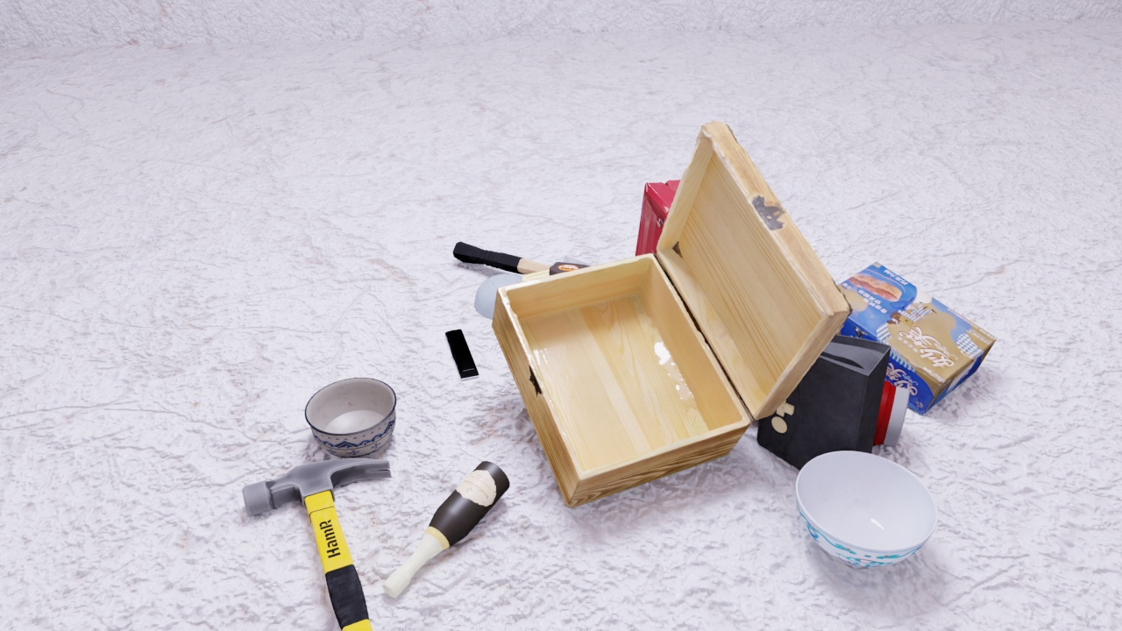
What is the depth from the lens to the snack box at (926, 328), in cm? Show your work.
Edge pixels: (856, 273), (960, 384)
Actual size parallel to the image plane ≈ 21.8 cm
Size in the image = √((960 - 856)² + (384 - 273)²) = 152 px
Focal length ≈ 800 px
Distance = focal length × actual size / size in the image = 800 × 21.8 / 152 = 114.7 cm
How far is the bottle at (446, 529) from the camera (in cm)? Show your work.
Edge pixels: (500, 467), (388, 595)
Actual size parallel to the image plane ≈ 19.1 cm
Size in the image = √((500 - 388)² + (595 - 467)²) = 170 px
Distance = focal length × actual size / size in the image = 800 × 19.1 / 170 = 89.9 cm
